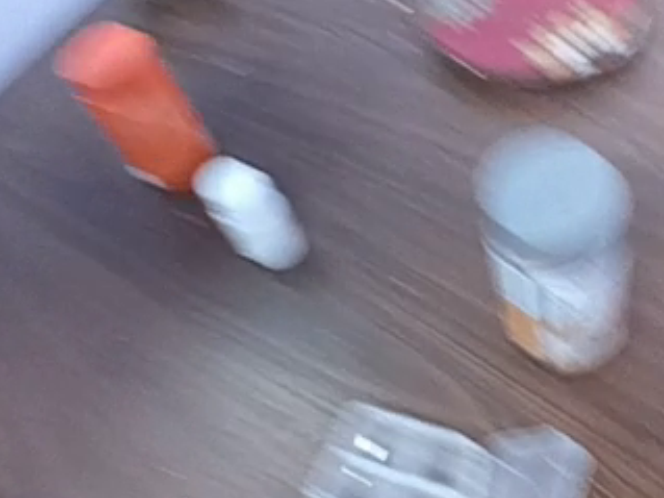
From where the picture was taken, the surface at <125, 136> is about 44.4 centimetres away.
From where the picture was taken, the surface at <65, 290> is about 46.4 centimetres away.
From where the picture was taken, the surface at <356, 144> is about 46.2 centimetres away.
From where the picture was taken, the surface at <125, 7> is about 67.3 centimetres away.
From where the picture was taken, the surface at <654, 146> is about 39.2 centimetres away.
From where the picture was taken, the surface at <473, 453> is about 32.1 centimetres away.
